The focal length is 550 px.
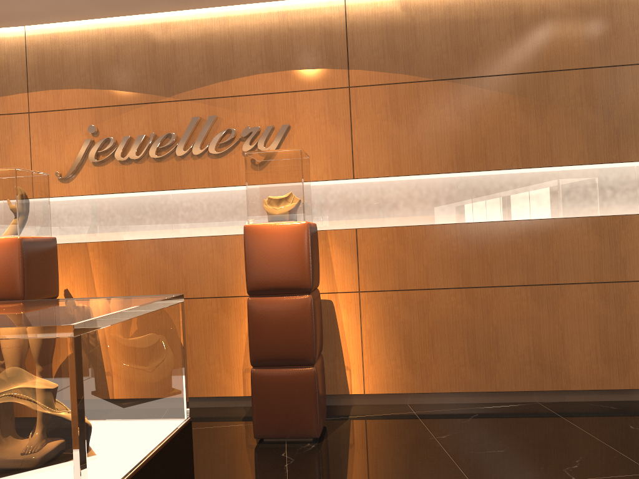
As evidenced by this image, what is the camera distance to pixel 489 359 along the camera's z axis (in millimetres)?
4377

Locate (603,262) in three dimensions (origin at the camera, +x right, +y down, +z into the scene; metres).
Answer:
(2.20, 0.18, 4.28)

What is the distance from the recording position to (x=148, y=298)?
1.56 m

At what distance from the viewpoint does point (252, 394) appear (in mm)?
3767

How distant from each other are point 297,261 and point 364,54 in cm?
189

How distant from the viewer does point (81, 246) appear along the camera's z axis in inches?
187

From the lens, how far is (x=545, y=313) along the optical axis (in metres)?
4.33

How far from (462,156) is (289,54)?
5.38 feet

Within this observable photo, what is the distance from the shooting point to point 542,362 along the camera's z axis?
4333mm

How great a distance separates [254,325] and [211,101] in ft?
6.52

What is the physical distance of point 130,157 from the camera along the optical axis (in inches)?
183

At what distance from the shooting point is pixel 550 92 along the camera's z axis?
4.32 metres

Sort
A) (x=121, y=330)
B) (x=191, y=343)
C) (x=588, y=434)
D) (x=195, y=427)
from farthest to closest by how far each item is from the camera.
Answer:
(x=191, y=343)
(x=195, y=427)
(x=588, y=434)
(x=121, y=330)

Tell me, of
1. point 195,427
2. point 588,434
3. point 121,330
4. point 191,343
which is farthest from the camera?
point 191,343

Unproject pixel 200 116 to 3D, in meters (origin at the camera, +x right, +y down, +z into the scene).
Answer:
(-0.99, -1.03, 4.63)

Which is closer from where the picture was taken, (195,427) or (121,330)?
(121,330)

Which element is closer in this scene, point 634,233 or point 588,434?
point 588,434

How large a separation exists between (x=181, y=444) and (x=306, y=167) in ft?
8.60

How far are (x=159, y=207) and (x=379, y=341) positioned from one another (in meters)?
2.15

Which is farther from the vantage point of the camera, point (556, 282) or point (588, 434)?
point (556, 282)

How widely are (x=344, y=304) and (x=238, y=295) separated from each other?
2.92 feet

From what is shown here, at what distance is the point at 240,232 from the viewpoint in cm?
460

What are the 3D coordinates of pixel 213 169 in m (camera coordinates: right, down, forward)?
(-0.89, -0.59, 4.62)
